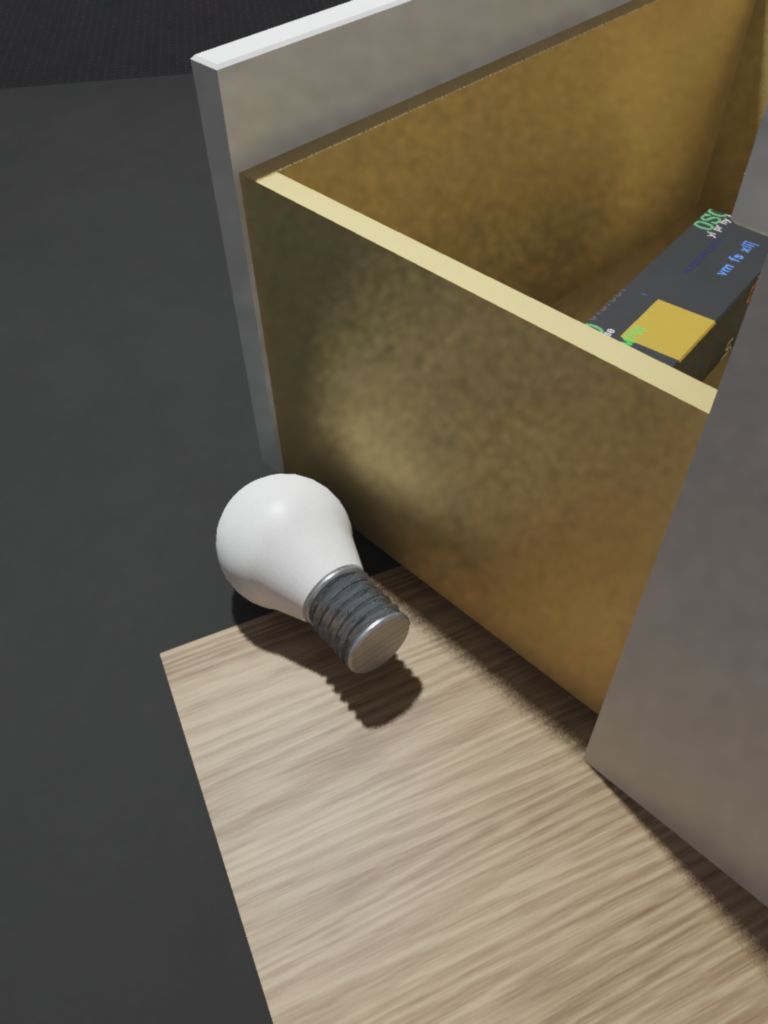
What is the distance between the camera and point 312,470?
32.1 cm

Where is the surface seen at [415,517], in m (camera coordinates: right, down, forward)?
(0.011, 0.002, 0.283)

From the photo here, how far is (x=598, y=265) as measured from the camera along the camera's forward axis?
0.43 meters

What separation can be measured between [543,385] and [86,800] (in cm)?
18.9

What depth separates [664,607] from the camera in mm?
195

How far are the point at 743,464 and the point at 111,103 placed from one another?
24.13 inches

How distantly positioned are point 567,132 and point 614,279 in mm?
102

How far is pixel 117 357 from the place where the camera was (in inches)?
16.16

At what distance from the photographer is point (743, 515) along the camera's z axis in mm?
163

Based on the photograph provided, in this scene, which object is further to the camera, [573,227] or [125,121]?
[125,121]

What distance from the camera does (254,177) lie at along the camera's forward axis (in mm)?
244

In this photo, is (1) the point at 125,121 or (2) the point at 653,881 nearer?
(2) the point at 653,881

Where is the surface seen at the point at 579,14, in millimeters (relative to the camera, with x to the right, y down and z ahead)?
(76, -195, 322)

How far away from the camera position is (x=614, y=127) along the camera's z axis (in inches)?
14.53

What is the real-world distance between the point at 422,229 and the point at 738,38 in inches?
9.02

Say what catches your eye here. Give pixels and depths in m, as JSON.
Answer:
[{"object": "bulb", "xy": [308, 567], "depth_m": 0.270}]

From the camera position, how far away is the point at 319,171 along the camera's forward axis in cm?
25.8

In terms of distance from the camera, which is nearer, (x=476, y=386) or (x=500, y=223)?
(x=476, y=386)
